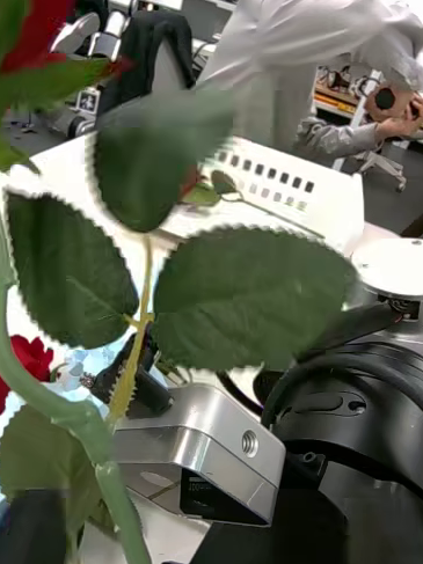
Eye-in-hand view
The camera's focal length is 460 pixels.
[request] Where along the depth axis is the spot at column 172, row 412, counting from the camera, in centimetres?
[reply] Its depth is about 11.8 cm.
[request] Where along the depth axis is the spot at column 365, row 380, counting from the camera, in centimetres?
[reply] Its depth is about 18.6 cm.
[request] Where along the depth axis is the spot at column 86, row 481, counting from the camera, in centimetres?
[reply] Its depth is about 26.4 cm.
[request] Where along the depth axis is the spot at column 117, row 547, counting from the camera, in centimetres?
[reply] Its depth is about 33.2 cm.
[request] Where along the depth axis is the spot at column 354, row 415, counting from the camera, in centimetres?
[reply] Its depth is about 17.3 cm.
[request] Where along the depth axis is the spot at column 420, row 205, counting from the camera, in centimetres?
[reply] Its depth is about 334.2 cm.
